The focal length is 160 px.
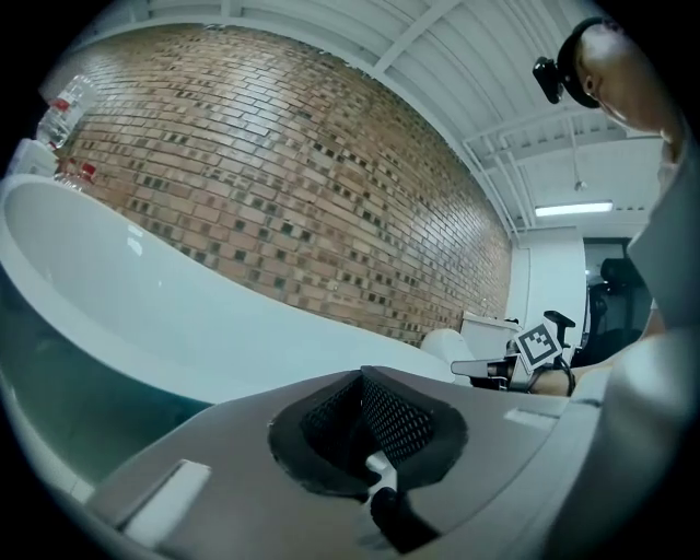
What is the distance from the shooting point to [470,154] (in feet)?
4.481

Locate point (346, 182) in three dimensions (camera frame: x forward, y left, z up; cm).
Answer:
(79.8, 4.0, 52.9)

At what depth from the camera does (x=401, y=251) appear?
0.992 m

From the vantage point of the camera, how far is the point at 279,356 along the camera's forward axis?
611 mm

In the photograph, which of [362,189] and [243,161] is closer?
[243,161]

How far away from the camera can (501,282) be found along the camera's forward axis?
2005 mm

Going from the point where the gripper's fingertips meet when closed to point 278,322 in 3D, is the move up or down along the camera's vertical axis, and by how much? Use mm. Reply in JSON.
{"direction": "down", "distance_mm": 111}

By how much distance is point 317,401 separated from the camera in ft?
0.215

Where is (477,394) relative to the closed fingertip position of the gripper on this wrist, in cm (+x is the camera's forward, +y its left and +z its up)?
(-5.1, -5.1, 0.0)

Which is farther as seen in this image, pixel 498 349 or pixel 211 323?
pixel 498 349

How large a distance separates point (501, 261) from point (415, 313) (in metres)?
2.078

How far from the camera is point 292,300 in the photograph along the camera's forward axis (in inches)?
27.97

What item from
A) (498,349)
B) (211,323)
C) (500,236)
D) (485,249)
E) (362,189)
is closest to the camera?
(211,323)

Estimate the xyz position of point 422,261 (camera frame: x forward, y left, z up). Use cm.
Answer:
(108.6, -47.6, 13.6)

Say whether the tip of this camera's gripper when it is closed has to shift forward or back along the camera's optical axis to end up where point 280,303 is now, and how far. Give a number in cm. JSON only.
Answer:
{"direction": "forward", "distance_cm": 52.7}

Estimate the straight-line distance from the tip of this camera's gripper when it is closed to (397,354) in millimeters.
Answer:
682

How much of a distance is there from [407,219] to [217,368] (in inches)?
49.08

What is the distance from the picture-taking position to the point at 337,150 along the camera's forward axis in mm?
761

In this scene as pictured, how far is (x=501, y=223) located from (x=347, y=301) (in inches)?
112.47

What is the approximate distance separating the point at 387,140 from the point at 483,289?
1.820 m

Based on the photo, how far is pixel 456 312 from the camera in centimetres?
134.1

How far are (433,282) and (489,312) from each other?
54.72 inches

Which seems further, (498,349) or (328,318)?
(498,349)

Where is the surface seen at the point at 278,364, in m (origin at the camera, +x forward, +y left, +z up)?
(0.604, 0.310, -0.343)

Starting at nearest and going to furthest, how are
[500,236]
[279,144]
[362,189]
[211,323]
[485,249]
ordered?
[211,323] < [279,144] < [362,189] < [485,249] < [500,236]

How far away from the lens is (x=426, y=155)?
3.615 feet

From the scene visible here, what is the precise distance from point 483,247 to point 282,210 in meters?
2.063
